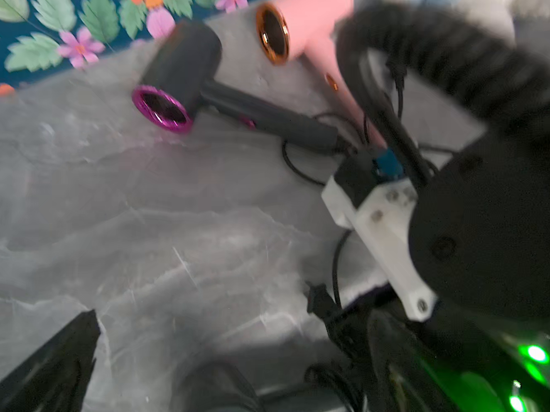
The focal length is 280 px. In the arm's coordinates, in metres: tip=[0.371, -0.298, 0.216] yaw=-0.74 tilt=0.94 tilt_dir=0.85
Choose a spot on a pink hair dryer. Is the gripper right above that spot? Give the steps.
Pink hair dryer: at (297, 19)
Spot straight below the gripper: (244, 321)
Error right in the image ≈ 0.068 m
Error up in the image ≈ 0.303 m
Image right, in the arm's axes = (cos(yaw), sin(yaw)) = (cos(-0.74), sin(-0.74)) = (0.738, -0.674)
Image up, in the arm's axes = (-sin(yaw), cos(yaw)) = (0.674, 0.738)
Move = error right · image right + error up · image up = 0.068 · (0.738, -0.674) + 0.303 · (0.674, 0.738) = (0.254, 0.178) m
New position = tip + move = (0.371, -0.298) + (0.254, 0.178) = (0.625, -0.120) m
Length of the move = √(0.254² + 0.178²) = 0.310 m
Lined up (within 0.02 m)? 0.310 ≥ 0.02, so no
